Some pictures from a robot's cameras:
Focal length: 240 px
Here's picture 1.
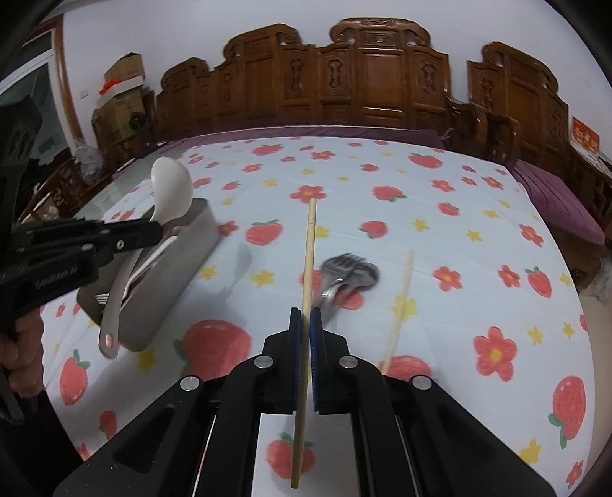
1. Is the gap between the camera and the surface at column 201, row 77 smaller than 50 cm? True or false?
False
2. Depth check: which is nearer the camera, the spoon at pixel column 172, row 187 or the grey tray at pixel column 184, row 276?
The spoon, by the look of it.
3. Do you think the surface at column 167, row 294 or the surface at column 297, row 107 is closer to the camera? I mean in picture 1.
That's the surface at column 167, row 294.
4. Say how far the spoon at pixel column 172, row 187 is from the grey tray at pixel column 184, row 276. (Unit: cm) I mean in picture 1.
I'd say 12.1 cm.
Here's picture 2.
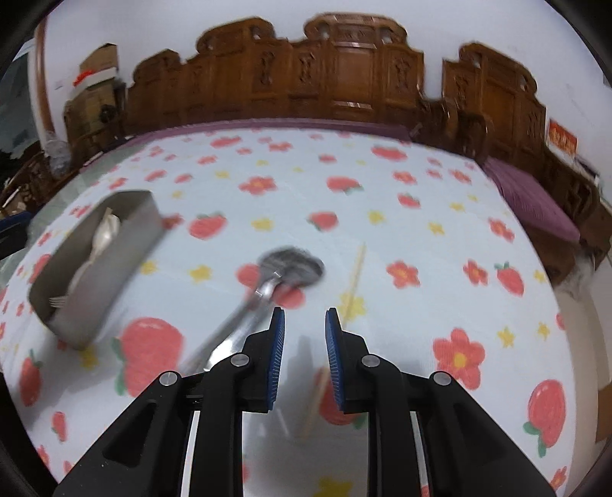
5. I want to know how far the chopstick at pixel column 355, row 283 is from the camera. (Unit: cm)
It's roughly 20.9 cm from the lens.
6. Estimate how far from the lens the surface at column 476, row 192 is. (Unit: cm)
It's roughly 33.9 cm from the lens.
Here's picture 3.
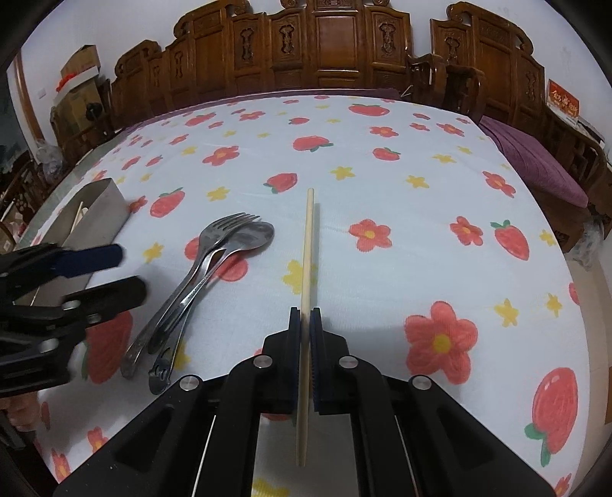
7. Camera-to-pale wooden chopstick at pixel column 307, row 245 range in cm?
Around 16.7 cm.
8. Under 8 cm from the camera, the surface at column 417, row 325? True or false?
False
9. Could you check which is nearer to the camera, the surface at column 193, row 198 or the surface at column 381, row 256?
It's the surface at column 381, row 256.
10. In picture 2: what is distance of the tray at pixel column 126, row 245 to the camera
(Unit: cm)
About 20.1 cm from the camera.
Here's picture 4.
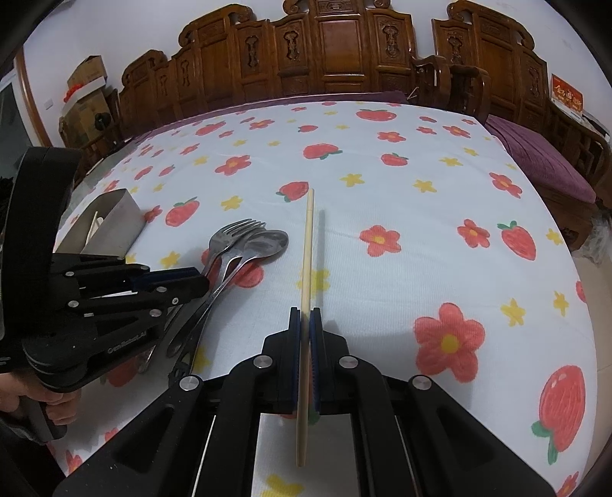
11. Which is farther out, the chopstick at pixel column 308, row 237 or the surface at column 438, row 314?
The chopstick at pixel column 308, row 237 is the farther one.
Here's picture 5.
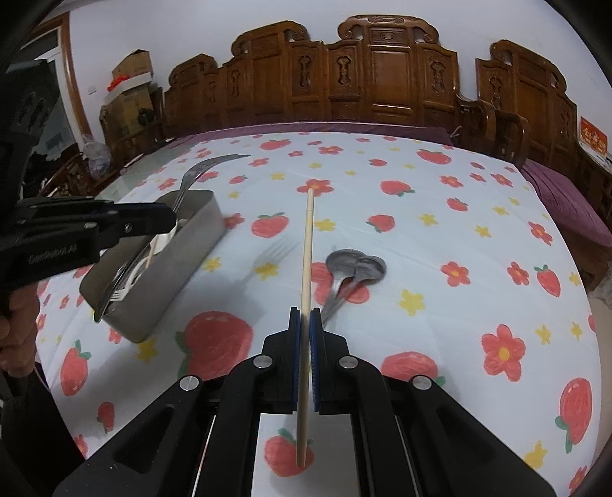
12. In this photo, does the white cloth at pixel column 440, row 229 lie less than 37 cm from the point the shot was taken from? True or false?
True
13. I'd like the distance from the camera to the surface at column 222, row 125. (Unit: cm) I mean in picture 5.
That's 135.5 cm.
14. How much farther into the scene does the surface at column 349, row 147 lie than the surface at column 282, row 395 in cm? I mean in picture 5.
The surface at column 349, row 147 sits 40.4 cm further back.
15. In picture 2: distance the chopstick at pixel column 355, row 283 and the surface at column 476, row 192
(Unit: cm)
Around 33.2 cm.
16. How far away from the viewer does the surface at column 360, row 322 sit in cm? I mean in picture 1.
The surface at column 360, row 322 sits about 20.0 cm away.
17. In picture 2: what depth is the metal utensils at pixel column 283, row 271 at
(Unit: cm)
It's 19.9 cm away.
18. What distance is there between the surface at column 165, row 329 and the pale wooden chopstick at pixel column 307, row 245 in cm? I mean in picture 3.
It's about 12.0 cm.
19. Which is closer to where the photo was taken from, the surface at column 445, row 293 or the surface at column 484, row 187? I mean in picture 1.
Looks like the surface at column 445, row 293.
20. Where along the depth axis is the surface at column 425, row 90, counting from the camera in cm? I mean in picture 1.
Somewhere near 82.0 cm.
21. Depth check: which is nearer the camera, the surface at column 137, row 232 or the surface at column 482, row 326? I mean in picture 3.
Should be the surface at column 482, row 326.
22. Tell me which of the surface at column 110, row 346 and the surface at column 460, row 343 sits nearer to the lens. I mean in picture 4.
Should be the surface at column 110, row 346.
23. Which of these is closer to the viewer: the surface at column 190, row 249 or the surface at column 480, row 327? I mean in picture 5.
Looks like the surface at column 480, row 327.
